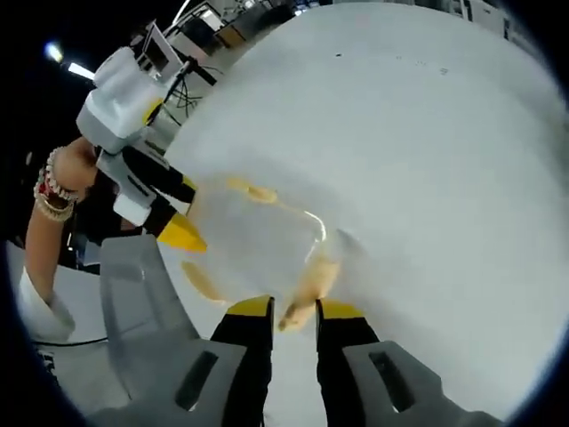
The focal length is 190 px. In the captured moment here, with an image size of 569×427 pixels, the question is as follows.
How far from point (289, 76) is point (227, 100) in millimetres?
198

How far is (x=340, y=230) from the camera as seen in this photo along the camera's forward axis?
0.636ft

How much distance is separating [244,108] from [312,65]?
0.590 ft

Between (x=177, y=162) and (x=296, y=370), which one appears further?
(x=177, y=162)

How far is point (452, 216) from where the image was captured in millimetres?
137

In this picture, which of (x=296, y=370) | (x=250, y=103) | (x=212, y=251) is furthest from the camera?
(x=250, y=103)

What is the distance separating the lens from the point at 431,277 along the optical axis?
13.5 cm

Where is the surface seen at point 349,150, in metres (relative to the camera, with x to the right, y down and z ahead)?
(0.072, -0.080, 0.212)

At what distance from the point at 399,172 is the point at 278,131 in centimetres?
19.4

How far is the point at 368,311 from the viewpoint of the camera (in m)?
0.156

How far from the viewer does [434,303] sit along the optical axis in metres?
0.126

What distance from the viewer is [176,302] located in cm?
31.8

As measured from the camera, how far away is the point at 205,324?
250 mm

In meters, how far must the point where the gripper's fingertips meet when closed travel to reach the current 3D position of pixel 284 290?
0.084

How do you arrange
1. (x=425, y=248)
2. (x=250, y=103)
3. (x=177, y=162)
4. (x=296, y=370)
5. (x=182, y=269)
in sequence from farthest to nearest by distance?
1. (x=177, y=162)
2. (x=250, y=103)
3. (x=182, y=269)
4. (x=296, y=370)
5. (x=425, y=248)

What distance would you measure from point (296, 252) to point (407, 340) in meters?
0.158

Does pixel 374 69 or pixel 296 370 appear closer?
pixel 296 370

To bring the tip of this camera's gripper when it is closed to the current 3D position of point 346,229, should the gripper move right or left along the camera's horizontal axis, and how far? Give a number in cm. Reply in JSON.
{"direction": "right", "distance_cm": 4.6}

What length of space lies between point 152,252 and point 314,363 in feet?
1.489

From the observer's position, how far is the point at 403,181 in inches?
6.80

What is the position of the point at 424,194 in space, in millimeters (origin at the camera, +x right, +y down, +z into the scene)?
(138, -23, 158)

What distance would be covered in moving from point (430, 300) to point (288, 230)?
0.578ft

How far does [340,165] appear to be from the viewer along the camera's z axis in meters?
0.213

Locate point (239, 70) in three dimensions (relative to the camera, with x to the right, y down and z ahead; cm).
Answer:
(-17.4, -49.6, 48.0)

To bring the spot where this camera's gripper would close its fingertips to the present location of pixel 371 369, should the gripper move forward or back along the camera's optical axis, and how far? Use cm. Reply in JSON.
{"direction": "back", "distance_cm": 8.6}

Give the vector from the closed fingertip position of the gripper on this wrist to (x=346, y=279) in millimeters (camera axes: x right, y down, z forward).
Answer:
(44, 8, 49)

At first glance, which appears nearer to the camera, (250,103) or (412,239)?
(412,239)
